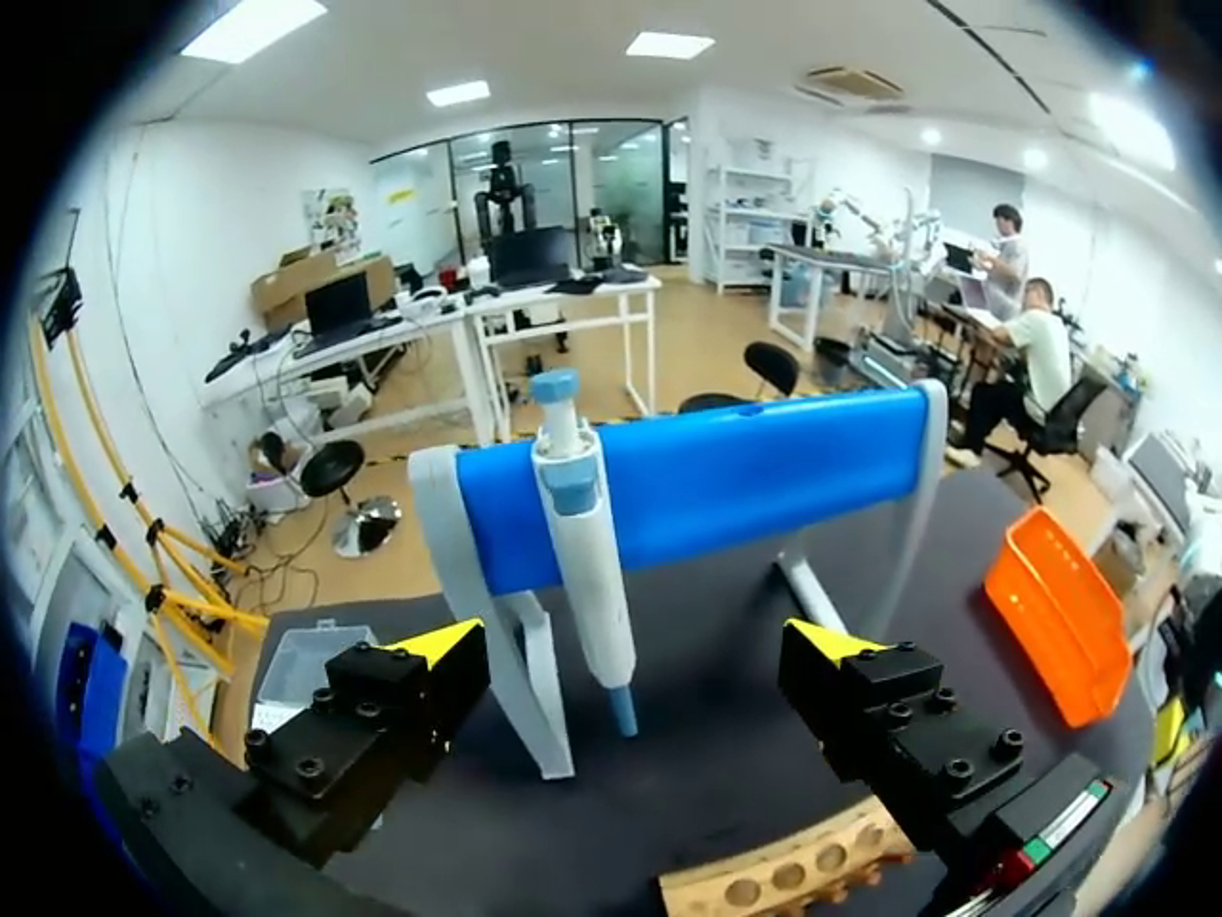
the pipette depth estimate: 6 inches
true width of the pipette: 1 inch
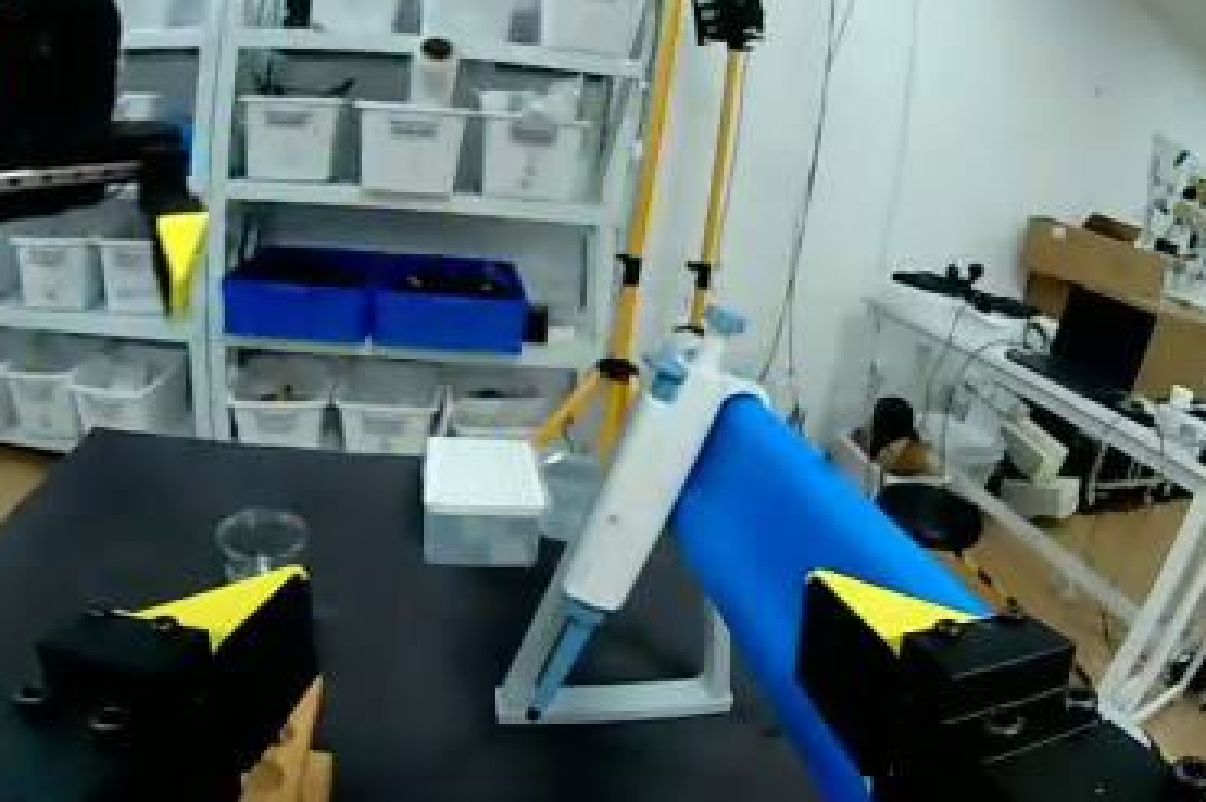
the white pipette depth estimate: 11 inches
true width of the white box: 4 inches
